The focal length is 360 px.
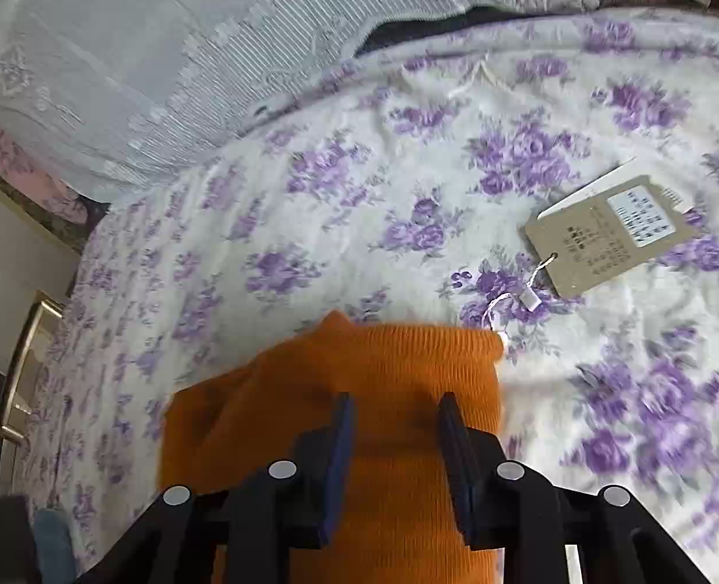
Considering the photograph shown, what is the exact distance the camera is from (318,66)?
0.411 meters

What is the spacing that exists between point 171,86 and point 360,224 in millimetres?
476

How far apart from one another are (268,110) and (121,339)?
0.363 m

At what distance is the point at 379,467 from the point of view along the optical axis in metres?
0.111

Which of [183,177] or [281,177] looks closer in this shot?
[281,177]

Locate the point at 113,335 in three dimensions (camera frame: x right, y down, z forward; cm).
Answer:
(-33.8, 5.2, 40.1)

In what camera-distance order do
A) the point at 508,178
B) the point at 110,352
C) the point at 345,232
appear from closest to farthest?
the point at 508,178
the point at 345,232
the point at 110,352

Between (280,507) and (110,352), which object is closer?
(280,507)

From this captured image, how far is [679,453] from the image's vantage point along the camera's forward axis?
8.3 cm

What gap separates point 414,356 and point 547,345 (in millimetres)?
63

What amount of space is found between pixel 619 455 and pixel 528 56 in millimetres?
265

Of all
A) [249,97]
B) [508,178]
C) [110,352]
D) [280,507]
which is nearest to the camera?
[280,507]

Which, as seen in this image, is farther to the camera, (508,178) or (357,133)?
(357,133)

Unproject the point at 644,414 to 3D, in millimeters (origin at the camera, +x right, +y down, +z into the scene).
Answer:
(110, 47, 101)

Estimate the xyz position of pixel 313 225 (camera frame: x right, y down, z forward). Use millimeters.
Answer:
(-34, -49, 259)

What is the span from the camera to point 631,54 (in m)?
0.152

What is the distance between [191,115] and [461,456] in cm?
62.9

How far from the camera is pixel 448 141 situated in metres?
0.226

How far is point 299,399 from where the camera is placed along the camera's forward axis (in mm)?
134

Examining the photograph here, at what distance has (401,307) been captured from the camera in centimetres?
19.1

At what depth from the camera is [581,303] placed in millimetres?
139

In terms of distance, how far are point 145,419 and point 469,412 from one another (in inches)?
10.91

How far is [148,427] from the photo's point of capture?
0.248 m
